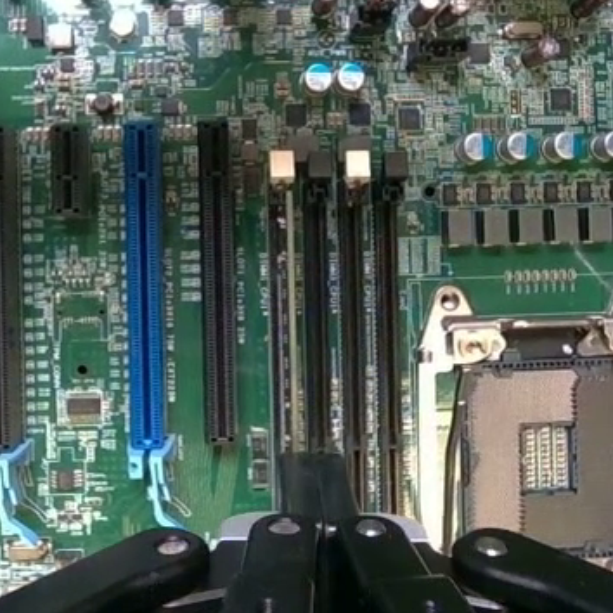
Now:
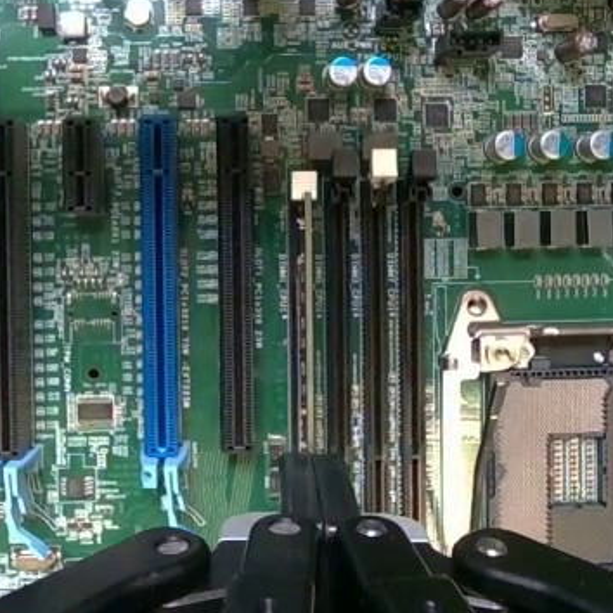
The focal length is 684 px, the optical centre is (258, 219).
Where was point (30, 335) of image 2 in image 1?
[21, 333]
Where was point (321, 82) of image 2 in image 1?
[298, 88]
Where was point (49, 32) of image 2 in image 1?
[38, 43]
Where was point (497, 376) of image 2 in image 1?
[470, 368]
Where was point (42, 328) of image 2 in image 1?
[32, 326]
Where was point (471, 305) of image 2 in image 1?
[445, 300]
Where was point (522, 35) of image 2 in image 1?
[489, 42]
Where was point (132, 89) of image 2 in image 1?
[117, 96]
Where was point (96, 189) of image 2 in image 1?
[83, 192]
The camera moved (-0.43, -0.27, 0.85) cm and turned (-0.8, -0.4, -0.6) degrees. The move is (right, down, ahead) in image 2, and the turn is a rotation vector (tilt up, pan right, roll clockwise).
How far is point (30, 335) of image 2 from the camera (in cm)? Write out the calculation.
In image 1: (21, 333)
Lens distortion: small
With the camera's turn undone = (21, 333) rotated by (0.8, 0.4, 0.6) degrees = (26, 320)
Parallax in y = 320 - 335 = -15 px
Pixels from centre = 320 - 219 = 101 px
Depth = (focal length * move down - pixels from centre * move ahead) / parallax = (684 * (-0.27) - 101 * 0.85) / (-15) = (-184.68 - 85.85) / (-15) = -270.53 / (-15) = 18.0 cm
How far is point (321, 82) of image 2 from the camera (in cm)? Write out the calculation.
In image 1: (298, 88)
Lens distortion: small
With the camera's turn undone = (298, 88) rotated by (0.8, 0.4, 0.6) degrees = (304, 78)
Parallax in x = 304 - 321 = -17 px
Pixels from centre = 304 - 258 = 46 px
Depth = (focal length * move right - pixels from centre * move ahead) / parallax = (684 * (-0.43) - 46 * 0.85) / (-17) = (-294.12 - 39.1) / (-17) = -333.22 / (-17) = 19.6 cm
